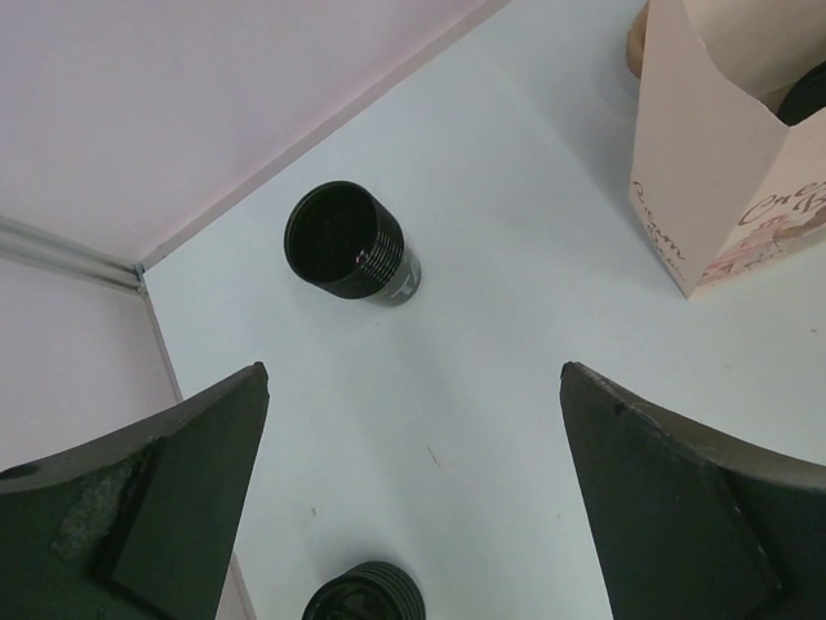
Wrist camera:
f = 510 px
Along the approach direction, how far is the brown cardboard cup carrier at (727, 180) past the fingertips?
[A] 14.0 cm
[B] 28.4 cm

[A]

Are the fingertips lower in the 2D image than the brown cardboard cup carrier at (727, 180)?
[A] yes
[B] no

[A]

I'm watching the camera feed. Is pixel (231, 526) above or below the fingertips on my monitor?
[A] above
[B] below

[B]

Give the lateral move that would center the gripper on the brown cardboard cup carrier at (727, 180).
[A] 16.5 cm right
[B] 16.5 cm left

[A]

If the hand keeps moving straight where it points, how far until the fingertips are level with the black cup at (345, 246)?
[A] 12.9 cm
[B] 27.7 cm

[B]

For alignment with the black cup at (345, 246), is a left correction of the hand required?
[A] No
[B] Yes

[B]

